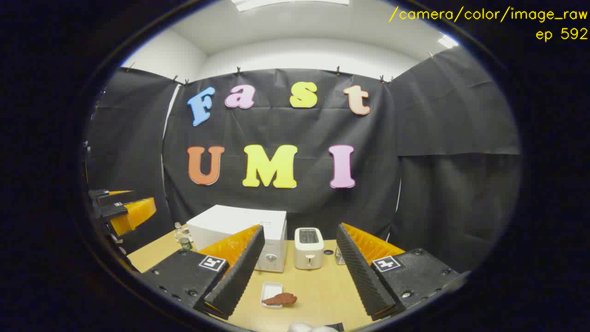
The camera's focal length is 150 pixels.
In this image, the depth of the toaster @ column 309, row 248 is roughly 510 millimetres.
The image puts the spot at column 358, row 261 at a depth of 78 millimetres.
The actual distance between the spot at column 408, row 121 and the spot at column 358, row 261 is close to 1018 millimetres.
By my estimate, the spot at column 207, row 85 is 902 millimetres from the camera.
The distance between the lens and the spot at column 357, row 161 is 880 millimetres.
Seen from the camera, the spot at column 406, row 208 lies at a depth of 703 millimetres.
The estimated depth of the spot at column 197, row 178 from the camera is 900 millimetres.
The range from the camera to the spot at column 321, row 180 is 910 millimetres.
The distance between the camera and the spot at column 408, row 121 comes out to 699 millimetres.
